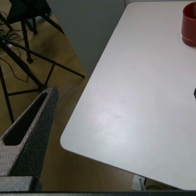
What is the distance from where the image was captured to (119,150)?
0.388 m

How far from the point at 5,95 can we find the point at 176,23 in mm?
1312

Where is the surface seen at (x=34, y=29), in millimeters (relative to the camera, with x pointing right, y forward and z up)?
(-807, 2323, 881)

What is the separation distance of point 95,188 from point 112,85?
872 millimetres

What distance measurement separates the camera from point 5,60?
7.083ft

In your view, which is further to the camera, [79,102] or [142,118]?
[79,102]

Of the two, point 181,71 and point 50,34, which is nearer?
point 181,71

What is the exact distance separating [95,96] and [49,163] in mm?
1000

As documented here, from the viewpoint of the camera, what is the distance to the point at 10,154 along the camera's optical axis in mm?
75

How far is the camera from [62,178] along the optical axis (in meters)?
1.208

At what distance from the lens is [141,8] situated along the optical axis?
2.079ft

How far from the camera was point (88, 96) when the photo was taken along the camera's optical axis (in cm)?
49.3

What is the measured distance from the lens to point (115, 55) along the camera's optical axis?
21.45 inches

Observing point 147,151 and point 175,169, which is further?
point 147,151

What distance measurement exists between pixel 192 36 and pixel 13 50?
223.6 centimetres

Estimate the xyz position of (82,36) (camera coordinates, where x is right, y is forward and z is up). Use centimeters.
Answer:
(-8.8, 101.0, 34.9)

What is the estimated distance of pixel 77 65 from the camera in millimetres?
1829

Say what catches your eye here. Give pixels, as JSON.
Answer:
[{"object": "tripod", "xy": [23, 62]}]
